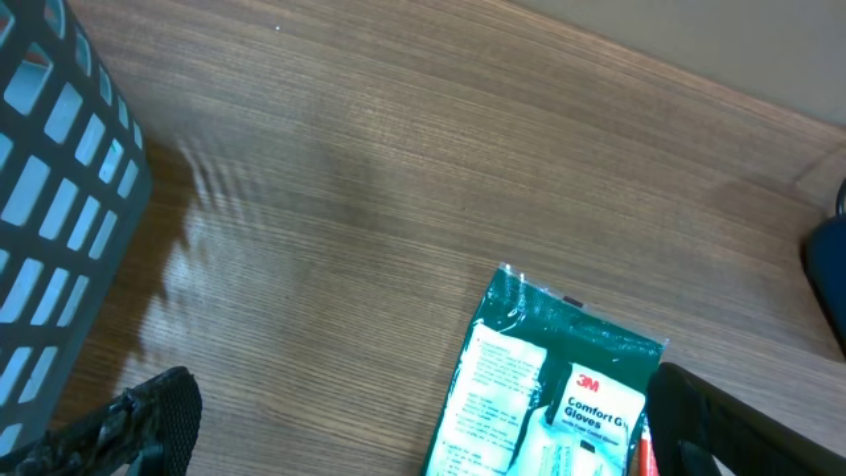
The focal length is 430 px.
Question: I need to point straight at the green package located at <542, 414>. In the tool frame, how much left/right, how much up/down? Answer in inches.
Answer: 3.1 in right and 6.1 in down.

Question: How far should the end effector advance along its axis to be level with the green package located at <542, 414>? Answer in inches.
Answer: 5.2 in.

